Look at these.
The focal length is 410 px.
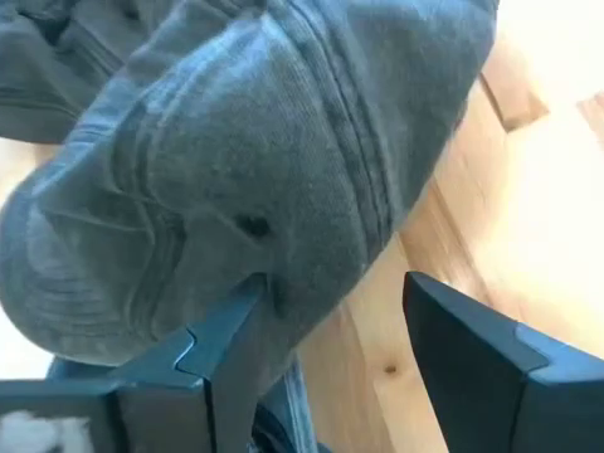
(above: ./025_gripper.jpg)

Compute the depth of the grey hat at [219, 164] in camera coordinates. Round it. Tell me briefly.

About 10cm.

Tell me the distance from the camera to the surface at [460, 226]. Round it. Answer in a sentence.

I'd estimate 17cm.

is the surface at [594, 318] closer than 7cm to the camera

No

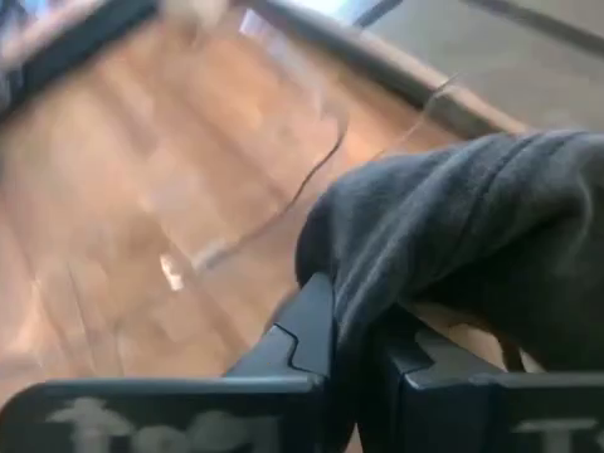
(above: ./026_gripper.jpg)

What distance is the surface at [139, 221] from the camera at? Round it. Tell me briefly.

37cm.

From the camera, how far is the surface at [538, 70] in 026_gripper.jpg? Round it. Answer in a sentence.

That's 142cm.

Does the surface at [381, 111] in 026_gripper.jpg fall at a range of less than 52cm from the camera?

Yes

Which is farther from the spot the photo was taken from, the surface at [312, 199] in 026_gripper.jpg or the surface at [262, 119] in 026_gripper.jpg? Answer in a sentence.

The surface at [262, 119] in 026_gripper.jpg is further away.

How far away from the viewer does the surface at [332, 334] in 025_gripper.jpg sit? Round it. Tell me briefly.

18cm from the camera.

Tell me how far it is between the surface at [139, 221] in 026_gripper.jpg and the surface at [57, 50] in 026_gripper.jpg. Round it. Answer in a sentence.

That's roughly 30cm.

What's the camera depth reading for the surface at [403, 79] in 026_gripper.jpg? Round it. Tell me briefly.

36cm.

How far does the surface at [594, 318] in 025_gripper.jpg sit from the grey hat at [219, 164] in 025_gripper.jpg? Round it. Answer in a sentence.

It comes to 14cm.

